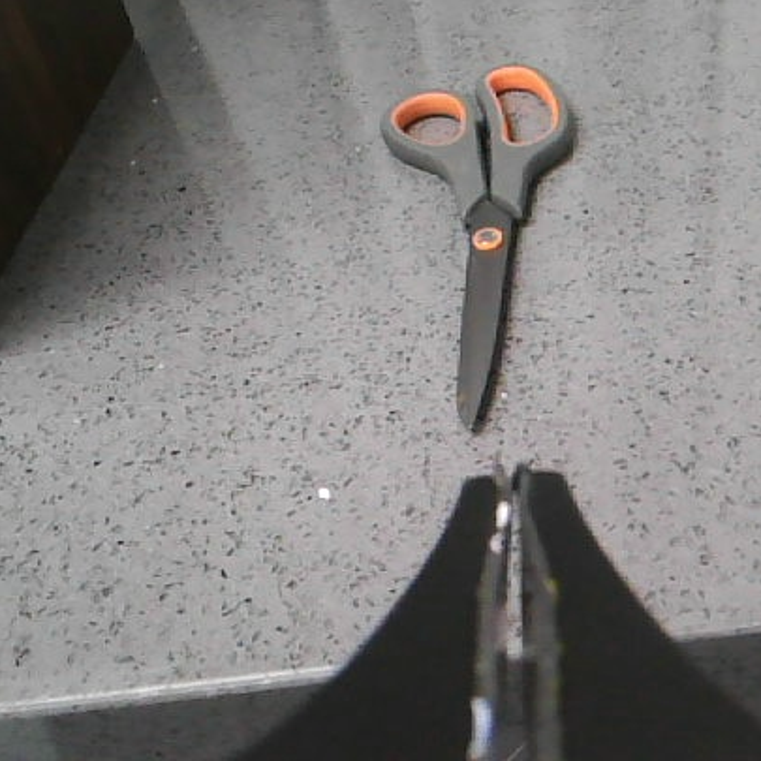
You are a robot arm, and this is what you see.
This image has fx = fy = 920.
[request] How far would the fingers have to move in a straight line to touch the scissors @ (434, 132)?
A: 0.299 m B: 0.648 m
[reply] A
